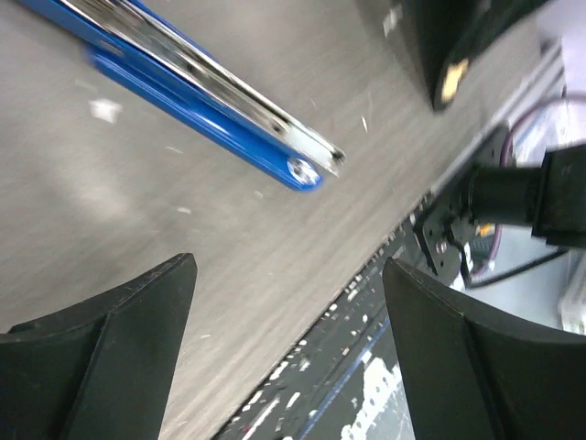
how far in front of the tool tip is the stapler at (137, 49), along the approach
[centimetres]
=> 7.2 cm more.
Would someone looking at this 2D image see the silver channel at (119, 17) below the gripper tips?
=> No.
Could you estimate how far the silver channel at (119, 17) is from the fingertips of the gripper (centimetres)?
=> Something like 12.5 cm.
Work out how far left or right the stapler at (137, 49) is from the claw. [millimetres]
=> Approximately 65 mm to the left.
